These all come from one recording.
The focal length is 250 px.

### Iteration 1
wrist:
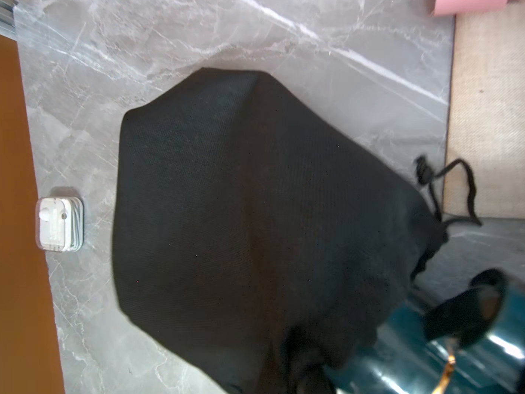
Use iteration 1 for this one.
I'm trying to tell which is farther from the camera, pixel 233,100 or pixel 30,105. pixel 30,105

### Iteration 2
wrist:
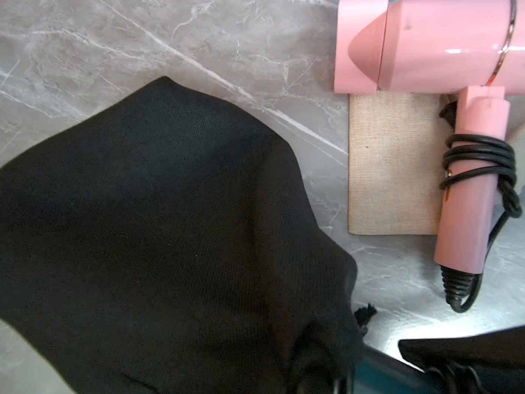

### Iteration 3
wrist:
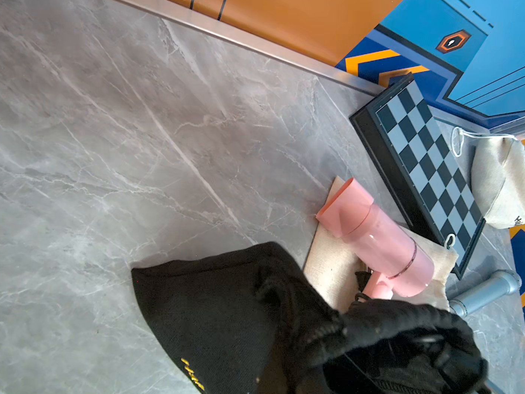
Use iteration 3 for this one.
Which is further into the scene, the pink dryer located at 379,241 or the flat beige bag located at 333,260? the flat beige bag

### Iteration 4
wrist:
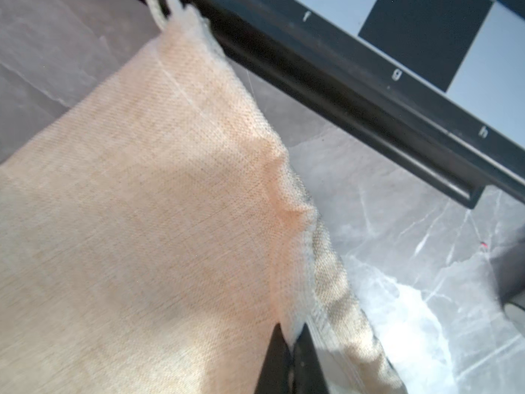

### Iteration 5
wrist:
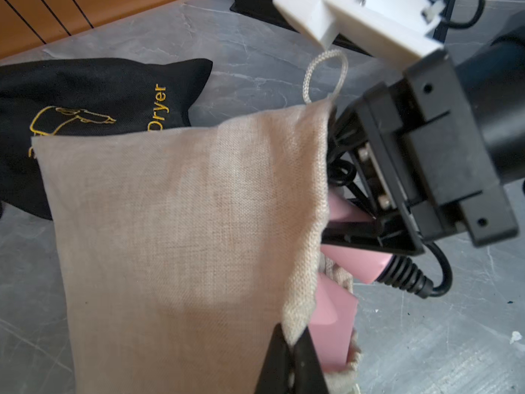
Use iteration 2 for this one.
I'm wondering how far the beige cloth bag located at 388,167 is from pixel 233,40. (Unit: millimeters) approximately 202 mm

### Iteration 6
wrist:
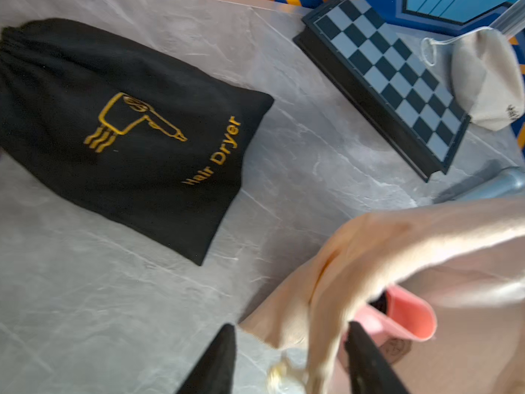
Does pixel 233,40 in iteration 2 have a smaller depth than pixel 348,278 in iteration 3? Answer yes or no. yes
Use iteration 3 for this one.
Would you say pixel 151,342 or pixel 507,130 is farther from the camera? pixel 507,130
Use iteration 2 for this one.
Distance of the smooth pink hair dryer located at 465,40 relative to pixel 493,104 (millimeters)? approximately 48 mm
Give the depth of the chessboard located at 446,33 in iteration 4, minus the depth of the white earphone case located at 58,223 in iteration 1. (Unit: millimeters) -244 mm
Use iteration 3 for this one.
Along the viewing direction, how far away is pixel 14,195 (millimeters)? approximately 226 mm
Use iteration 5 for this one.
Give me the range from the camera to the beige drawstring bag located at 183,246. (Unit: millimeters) approximately 133 mm
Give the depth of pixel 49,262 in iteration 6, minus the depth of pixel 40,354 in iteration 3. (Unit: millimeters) 33 mm
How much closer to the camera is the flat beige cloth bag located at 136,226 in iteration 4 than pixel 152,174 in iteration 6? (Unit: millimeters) 117 mm
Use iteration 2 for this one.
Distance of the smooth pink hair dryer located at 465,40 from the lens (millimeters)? approximately 156 mm
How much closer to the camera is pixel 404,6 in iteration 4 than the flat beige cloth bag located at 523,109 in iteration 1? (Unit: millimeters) 57 mm
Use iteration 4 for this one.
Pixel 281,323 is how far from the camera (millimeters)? approximately 87 mm
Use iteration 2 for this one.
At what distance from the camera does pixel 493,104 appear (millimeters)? approximately 163 mm
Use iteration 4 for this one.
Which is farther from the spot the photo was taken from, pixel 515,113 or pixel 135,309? pixel 135,309
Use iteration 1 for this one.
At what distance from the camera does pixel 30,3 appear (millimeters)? approximately 370 mm
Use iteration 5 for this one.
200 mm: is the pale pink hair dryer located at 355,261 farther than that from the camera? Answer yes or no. no
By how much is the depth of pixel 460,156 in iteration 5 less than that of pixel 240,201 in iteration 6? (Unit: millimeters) 233 mm
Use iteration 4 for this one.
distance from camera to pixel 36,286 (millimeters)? approximately 125 mm
